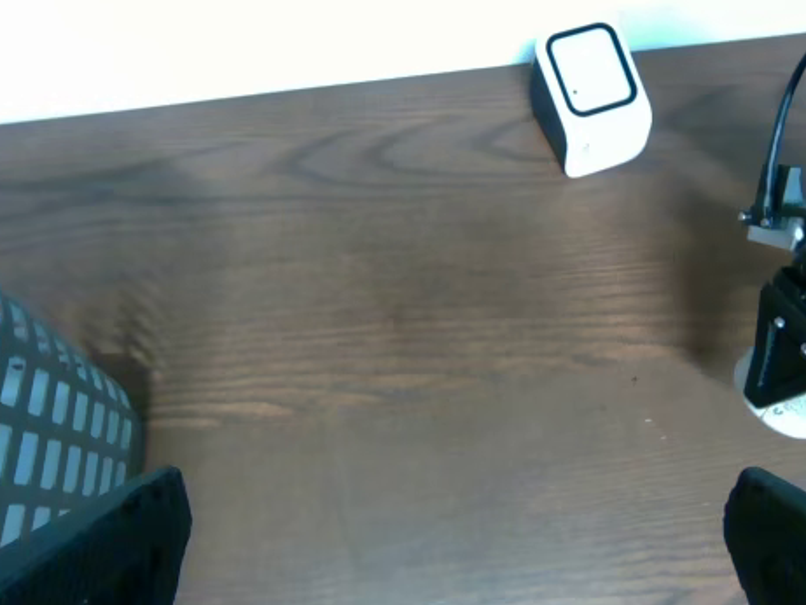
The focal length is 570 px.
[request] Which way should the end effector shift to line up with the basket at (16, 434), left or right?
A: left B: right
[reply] A
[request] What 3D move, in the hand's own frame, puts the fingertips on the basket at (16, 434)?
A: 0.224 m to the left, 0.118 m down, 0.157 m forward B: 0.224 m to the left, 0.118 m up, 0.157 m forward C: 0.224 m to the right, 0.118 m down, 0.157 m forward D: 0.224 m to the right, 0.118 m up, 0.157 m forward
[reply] A
